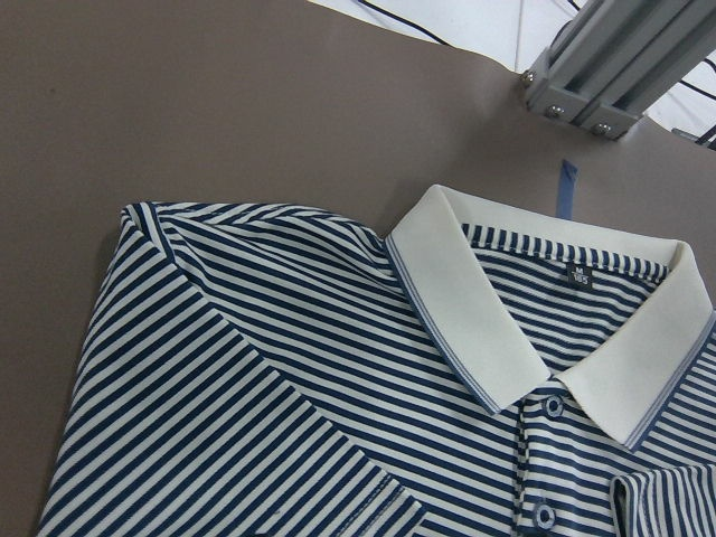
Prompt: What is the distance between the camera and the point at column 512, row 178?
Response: Around 30.2 cm.

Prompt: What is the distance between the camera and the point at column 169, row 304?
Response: Around 21.8 cm.

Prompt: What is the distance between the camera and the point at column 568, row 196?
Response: Around 30.7 cm.

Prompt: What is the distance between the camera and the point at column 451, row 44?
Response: Around 48.0 cm.

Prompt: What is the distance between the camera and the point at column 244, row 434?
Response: Around 21.2 cm.

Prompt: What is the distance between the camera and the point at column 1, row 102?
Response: Around 24.3 cm.

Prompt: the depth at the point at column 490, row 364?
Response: Around 24.1 cm.

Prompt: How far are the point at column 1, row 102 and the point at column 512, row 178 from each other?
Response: Around 26.5 cm.

